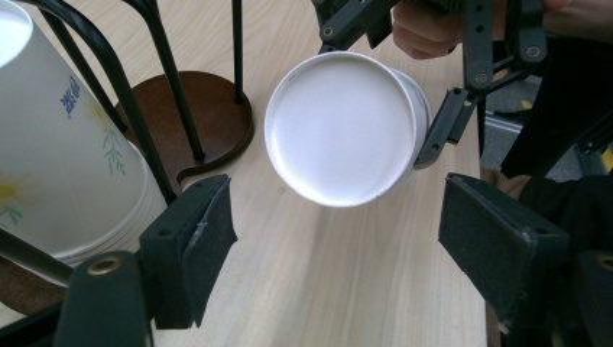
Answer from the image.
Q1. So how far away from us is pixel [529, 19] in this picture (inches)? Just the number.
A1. 5.3

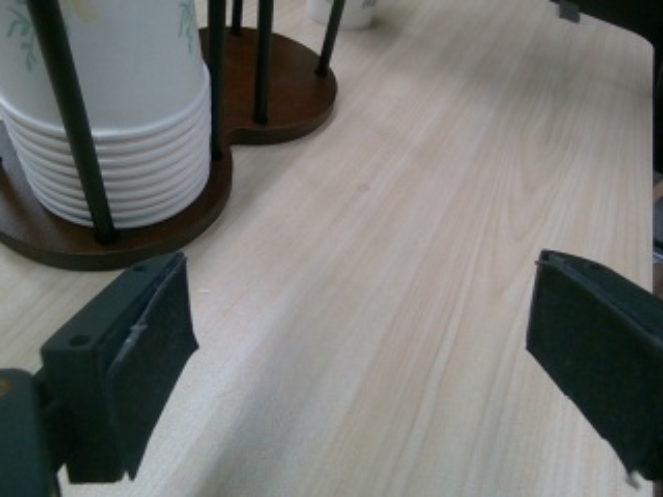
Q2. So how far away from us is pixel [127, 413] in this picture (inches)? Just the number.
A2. 2.7

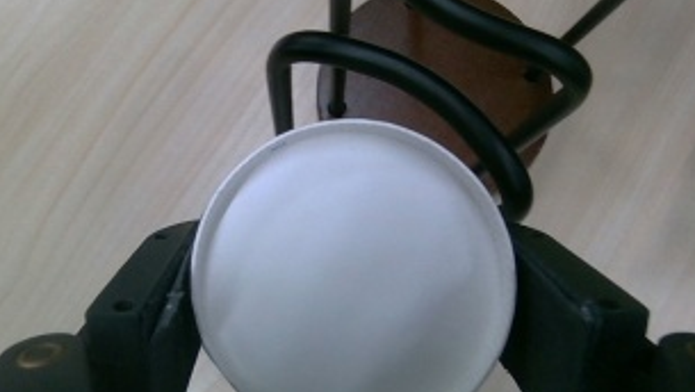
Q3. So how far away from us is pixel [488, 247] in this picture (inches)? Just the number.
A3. 3.3

